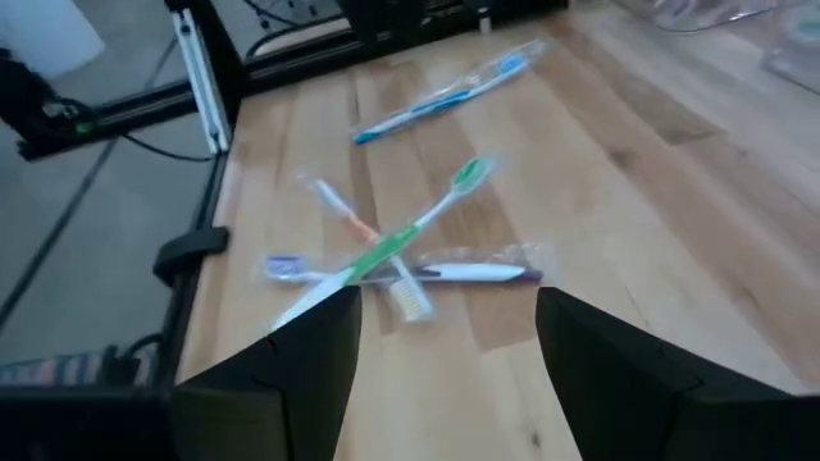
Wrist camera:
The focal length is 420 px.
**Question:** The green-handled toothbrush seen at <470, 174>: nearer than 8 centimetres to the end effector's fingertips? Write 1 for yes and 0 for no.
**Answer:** 0

